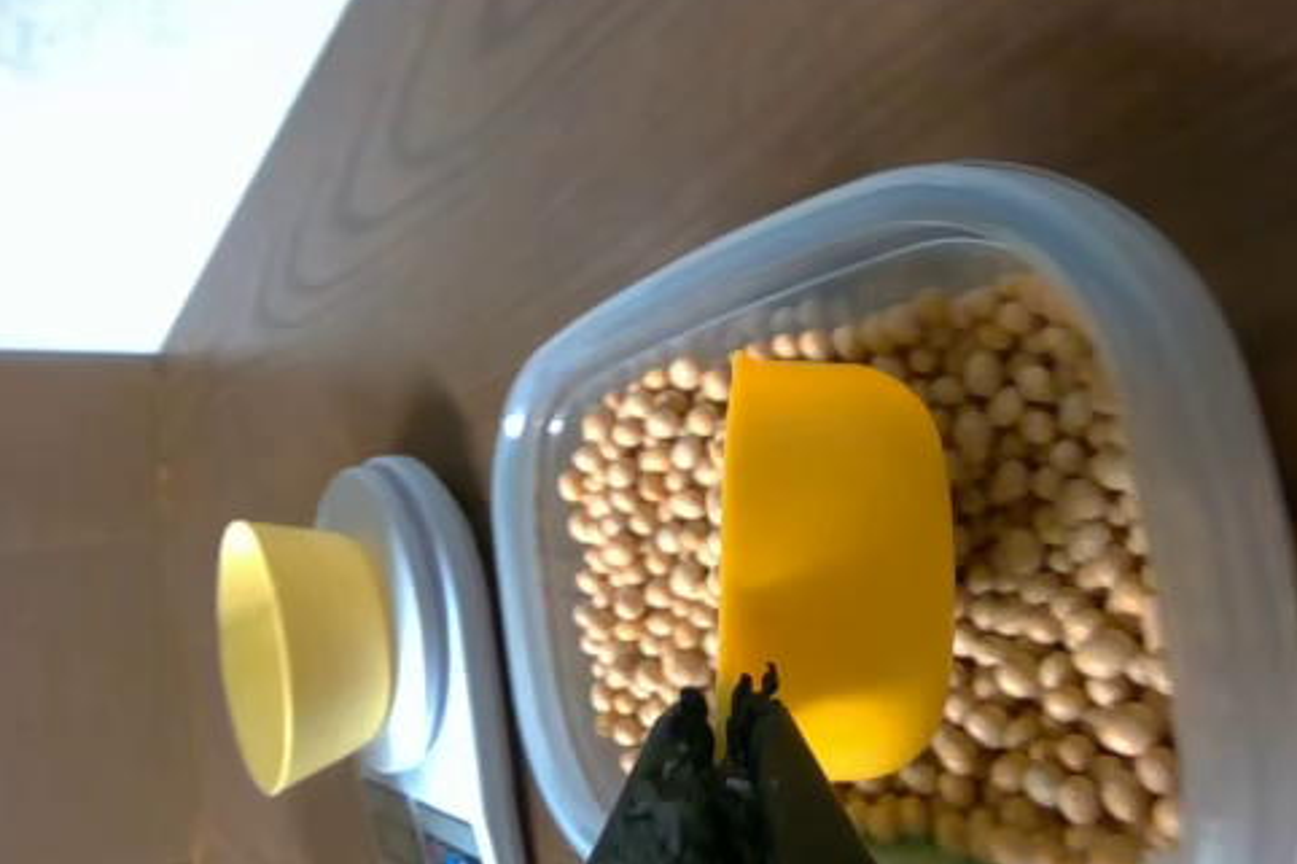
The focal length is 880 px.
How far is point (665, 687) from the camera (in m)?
0.19
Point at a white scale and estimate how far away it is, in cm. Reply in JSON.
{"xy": [431, 763], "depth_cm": 38.8}
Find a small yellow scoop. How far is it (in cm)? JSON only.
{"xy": [840, 558], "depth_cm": 11.2}
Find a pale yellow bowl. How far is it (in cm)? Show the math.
Location: (302, 612)
Endpoints: (305, 528), (305, 776)
Size in pixels = 776 - 528 = 248 px
True size ~ 10.3 cm
Depth = focal length * true size / size in pixels = 880 * 10.3 / 248 = 36.5 cm
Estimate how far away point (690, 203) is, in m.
0.26
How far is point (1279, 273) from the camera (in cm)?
14.5
